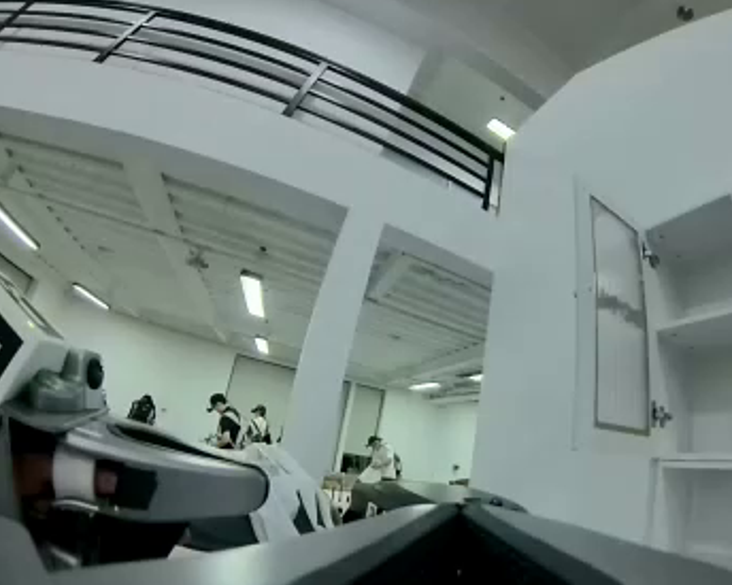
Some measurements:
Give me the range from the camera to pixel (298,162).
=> 1.83 metres
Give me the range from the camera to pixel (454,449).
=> 5.04 metres
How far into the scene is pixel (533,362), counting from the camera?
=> 1.31 metres
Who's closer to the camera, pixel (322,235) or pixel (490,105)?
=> Pixel (322,235)
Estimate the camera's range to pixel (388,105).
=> 2.49 metres
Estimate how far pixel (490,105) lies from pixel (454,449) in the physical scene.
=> 5.56 metres
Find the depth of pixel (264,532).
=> 0.56 metres
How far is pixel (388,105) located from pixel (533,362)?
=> 2.25 metres
